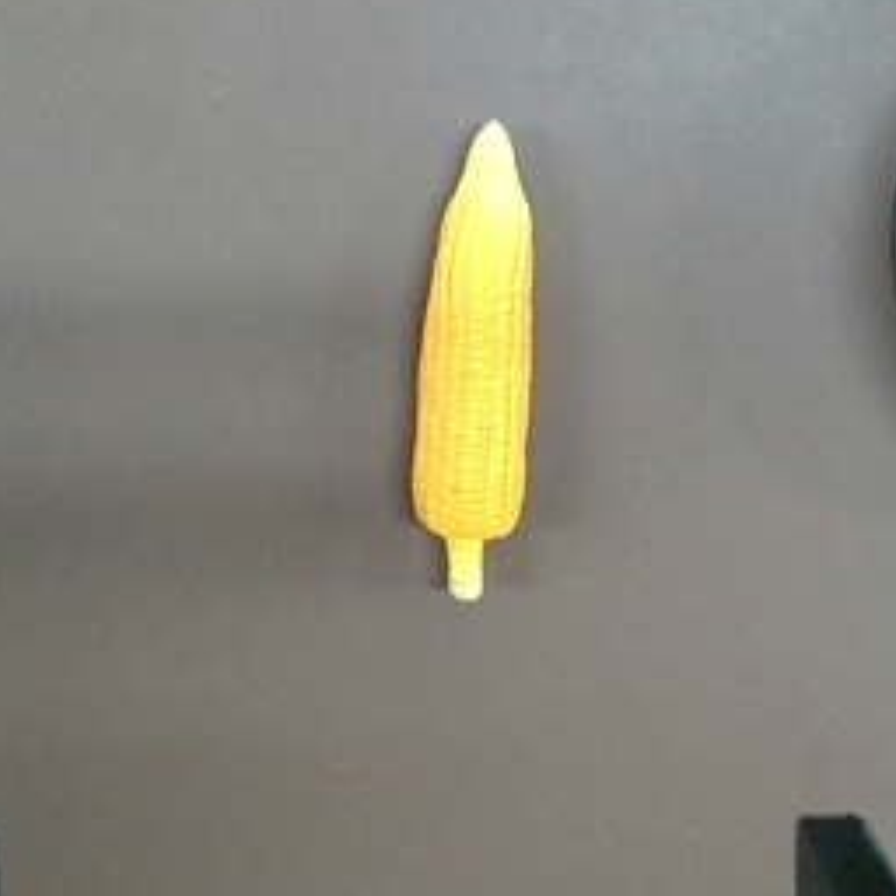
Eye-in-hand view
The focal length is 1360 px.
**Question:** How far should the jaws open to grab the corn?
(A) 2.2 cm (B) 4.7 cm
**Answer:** (B)

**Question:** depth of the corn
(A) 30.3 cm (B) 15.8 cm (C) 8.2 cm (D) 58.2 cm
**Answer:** (D)

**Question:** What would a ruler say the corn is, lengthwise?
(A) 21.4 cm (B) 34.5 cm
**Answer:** (A)

